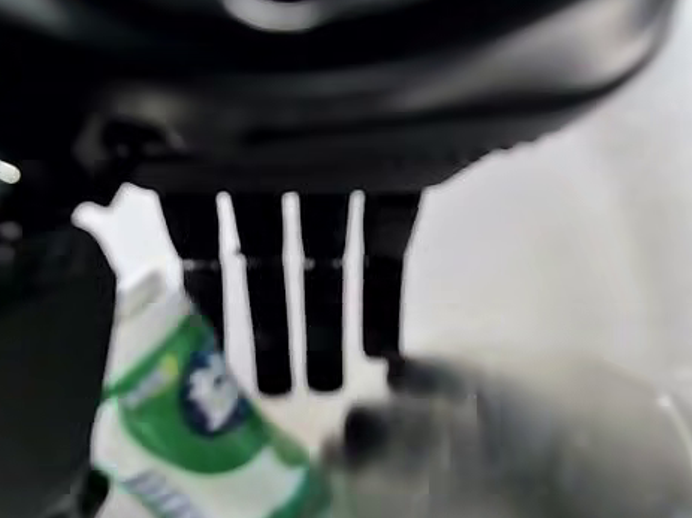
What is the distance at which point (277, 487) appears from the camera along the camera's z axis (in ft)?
0.38

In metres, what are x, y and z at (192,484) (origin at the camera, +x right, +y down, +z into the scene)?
(-0.040, 0.059, 0.111)

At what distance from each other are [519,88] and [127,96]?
1.76 inches

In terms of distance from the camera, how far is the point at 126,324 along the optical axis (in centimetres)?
11.9

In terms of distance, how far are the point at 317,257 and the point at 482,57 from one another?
0.09 metres

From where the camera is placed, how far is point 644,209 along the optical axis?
19.6cm

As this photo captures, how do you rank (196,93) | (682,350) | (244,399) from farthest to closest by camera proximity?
(682,350)
(244,399)
(196,93)

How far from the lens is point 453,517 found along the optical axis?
131mm

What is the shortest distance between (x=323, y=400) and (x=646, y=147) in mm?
172

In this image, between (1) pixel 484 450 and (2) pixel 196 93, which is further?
(1) pixel 484 450

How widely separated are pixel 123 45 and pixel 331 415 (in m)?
0.14

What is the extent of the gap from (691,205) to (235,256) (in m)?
0.18

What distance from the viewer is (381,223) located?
12.9 centimetres

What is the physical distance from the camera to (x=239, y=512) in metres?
0.11

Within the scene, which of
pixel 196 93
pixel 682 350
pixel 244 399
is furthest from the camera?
pixel 682 350

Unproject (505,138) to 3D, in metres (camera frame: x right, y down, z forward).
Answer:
(0.021, -0.016, 0.063)

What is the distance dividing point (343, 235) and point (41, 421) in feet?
0.29

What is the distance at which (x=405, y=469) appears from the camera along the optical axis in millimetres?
143

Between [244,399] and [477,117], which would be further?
[244,399]

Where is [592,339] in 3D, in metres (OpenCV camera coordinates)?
(0.094, 0.032, 0.180)

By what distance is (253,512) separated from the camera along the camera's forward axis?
11.1cm

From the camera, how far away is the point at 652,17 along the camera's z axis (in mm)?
56

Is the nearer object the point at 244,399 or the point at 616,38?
the point at 616,38
